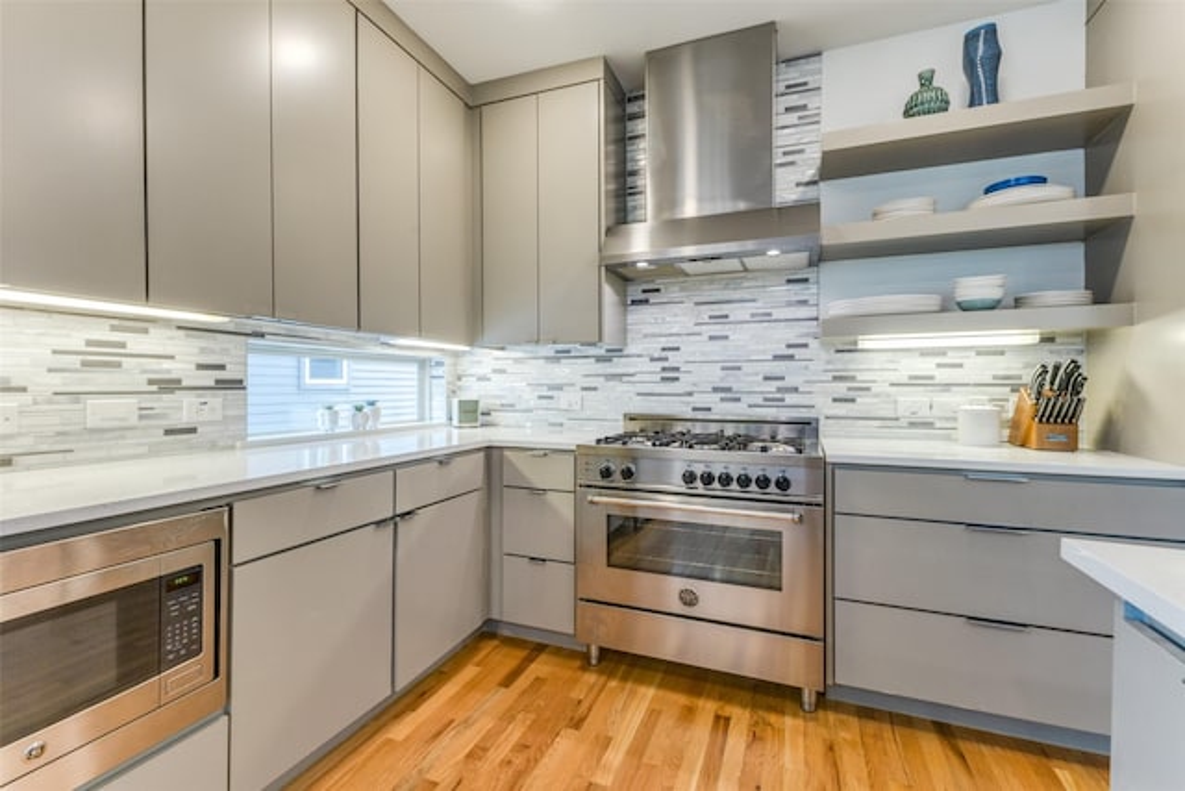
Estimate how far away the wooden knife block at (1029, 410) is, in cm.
194.8
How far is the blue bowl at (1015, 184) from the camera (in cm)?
197.6
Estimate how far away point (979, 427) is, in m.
2.027
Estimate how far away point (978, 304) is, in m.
2.016
